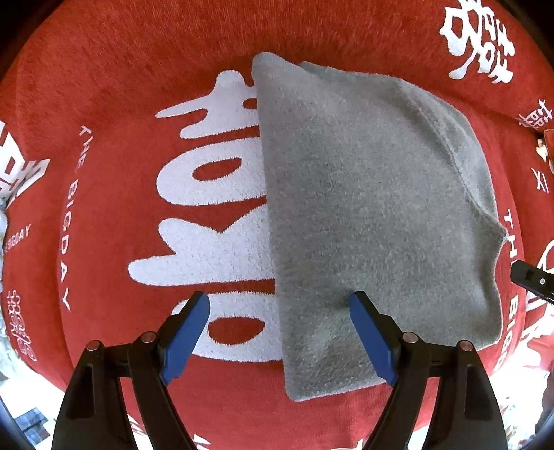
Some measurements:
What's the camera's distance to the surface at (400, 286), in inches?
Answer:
4.7 inches
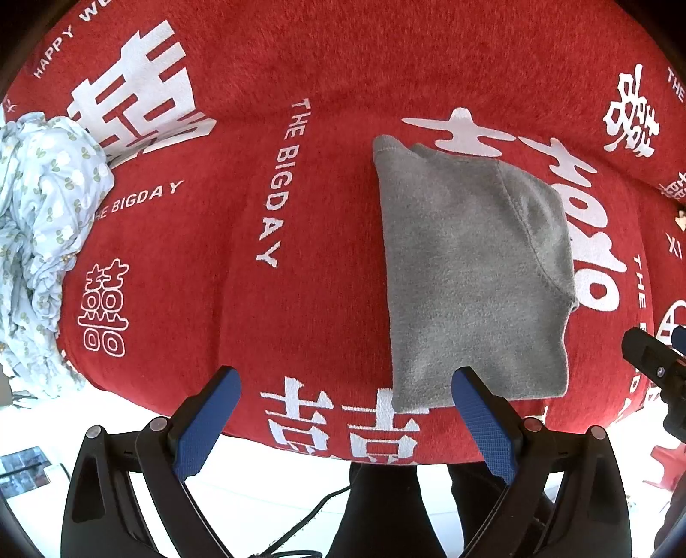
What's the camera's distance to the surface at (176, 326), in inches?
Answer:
13.7 inches
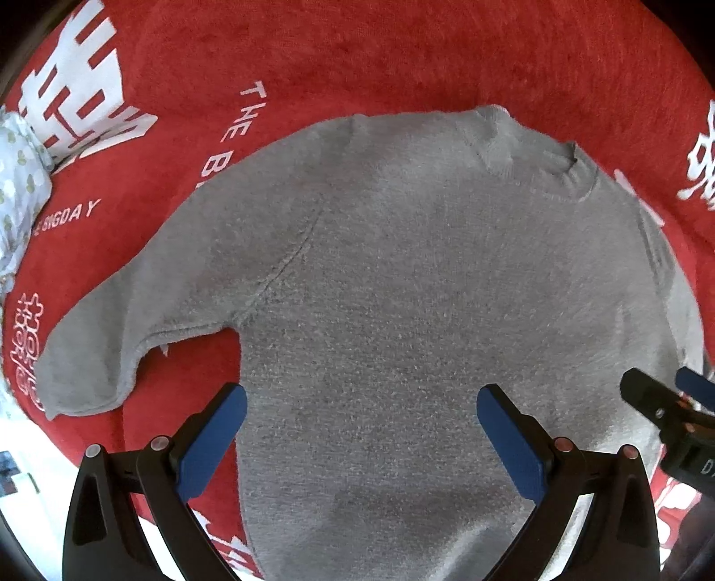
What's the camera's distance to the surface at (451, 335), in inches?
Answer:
6.8 inches
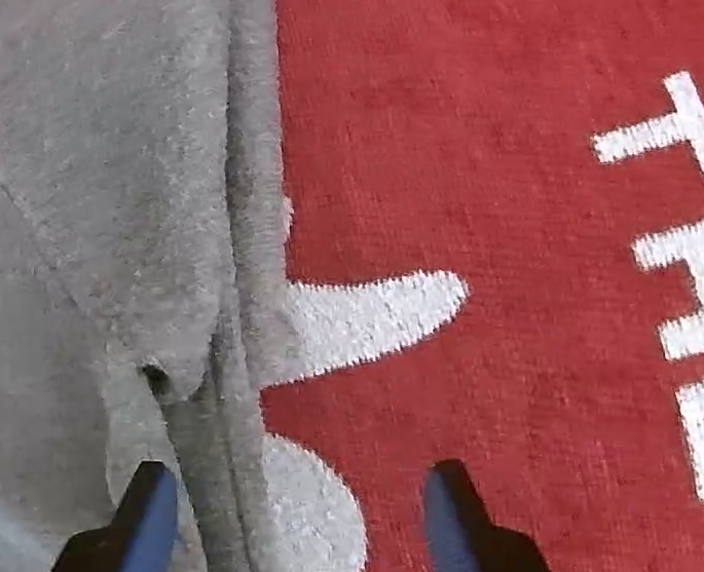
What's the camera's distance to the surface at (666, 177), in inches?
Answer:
6.1 inches
